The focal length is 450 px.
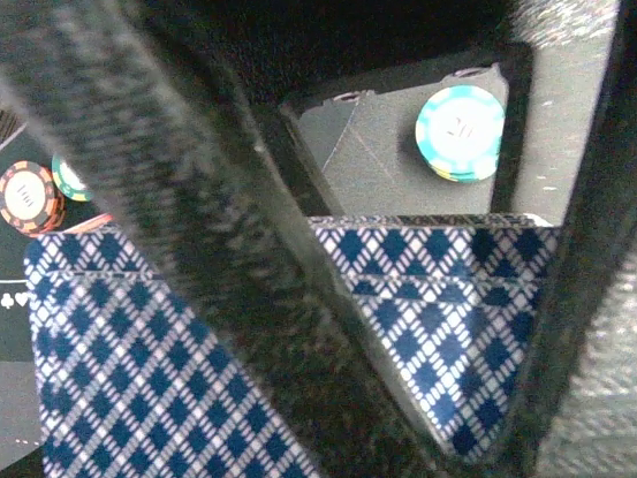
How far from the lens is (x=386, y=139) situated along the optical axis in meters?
0.232

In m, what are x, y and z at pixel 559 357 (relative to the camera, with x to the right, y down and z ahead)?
(0.019, 0.009, 0.035)

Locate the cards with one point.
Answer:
(150, 404)

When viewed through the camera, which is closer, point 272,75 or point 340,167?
point 272,75

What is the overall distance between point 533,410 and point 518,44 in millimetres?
53

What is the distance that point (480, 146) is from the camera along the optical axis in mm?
203

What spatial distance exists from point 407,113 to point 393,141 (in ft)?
0.050

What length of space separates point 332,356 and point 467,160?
189 mm

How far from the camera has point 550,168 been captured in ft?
0.212

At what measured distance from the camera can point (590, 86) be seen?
0.209ft

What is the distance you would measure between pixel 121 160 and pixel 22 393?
1.062 feet

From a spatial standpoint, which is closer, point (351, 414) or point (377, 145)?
point (351, 414)

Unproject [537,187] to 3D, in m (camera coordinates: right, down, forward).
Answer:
(0.031, -0.007, 0.065)

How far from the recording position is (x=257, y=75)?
0.070m

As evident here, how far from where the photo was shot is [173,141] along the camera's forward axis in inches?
1.08

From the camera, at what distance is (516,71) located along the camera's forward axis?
0.071 metres

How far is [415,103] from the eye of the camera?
0.228 meters

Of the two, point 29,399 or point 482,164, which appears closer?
point 482,164
